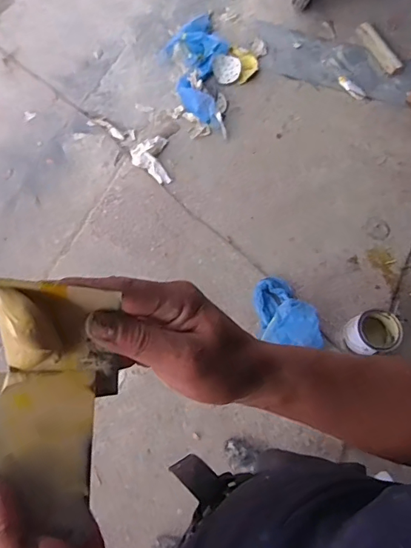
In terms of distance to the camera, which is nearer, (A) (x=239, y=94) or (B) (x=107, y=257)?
(B) (x=107, y=257)

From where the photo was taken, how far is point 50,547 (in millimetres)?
311

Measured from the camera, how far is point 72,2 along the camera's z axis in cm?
247.6

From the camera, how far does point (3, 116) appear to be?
6.645 feet

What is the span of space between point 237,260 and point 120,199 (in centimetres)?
51.9

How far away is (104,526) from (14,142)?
151.4 cm

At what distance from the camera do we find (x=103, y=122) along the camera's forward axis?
1.969 metres

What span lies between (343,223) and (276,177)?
33.2cm

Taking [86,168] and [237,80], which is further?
[237,80]

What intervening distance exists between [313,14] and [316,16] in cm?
2.3

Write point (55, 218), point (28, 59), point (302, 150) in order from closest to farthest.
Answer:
1. point (55, 218)
2. point (302, 150)
3. point (28, 59)

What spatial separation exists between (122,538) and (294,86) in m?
1.916

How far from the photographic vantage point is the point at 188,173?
1.878 metres

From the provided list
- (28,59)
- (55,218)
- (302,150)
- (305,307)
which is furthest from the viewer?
(28,59)

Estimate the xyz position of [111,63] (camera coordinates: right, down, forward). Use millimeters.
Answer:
(-428, -954, 2131)

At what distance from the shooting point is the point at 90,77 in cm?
209.7

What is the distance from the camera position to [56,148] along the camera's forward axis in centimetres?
190.5

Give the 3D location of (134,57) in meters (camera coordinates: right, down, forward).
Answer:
(-0.322, -0.986, 2.143)

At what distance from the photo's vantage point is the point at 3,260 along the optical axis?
66.18 inches

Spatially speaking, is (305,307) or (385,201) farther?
(385,201)

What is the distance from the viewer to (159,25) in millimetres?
2233

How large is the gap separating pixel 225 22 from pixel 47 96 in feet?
2.986

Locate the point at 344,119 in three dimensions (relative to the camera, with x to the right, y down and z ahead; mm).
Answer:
(598, -664, 2020)
